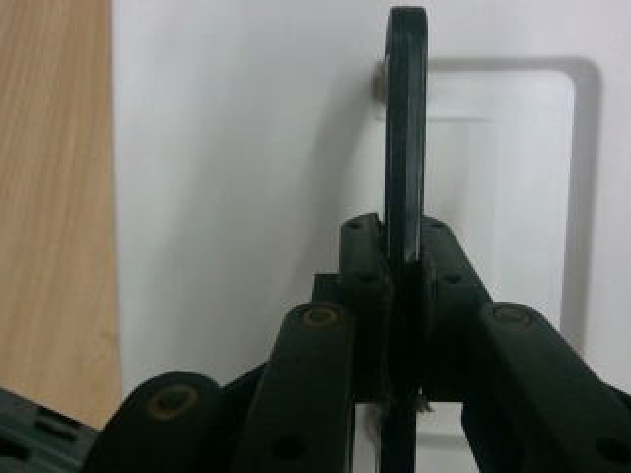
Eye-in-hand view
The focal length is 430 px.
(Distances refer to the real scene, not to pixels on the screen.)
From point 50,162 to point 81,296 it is 11 centimetres.
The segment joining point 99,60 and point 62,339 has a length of 23 centimetres.
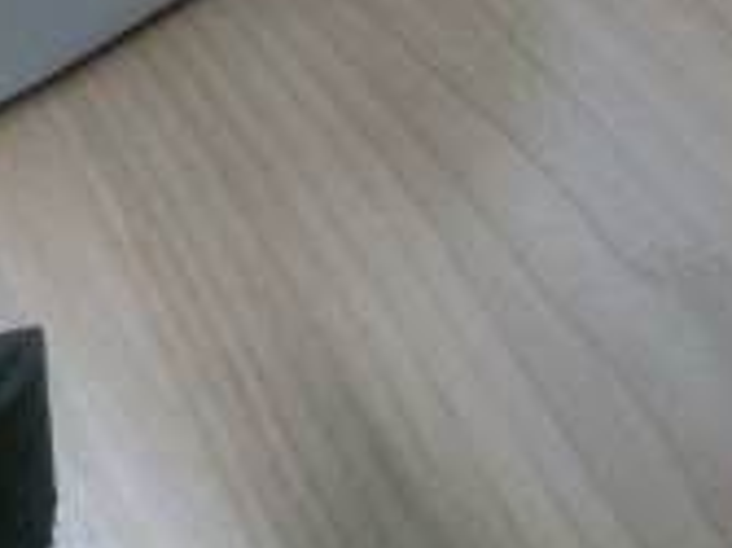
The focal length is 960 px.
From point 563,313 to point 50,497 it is 10 centimetres.
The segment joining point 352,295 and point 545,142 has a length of 5 centimetres.
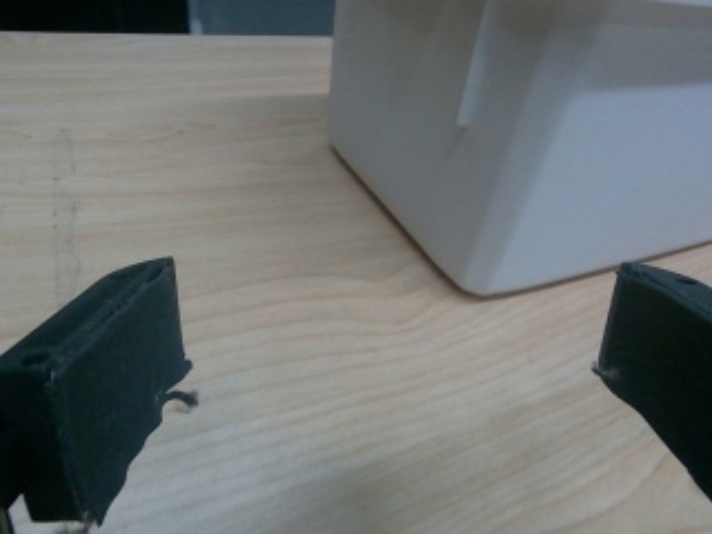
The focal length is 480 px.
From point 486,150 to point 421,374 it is 8 centimetres.
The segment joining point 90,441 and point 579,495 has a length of 14 centimetres.
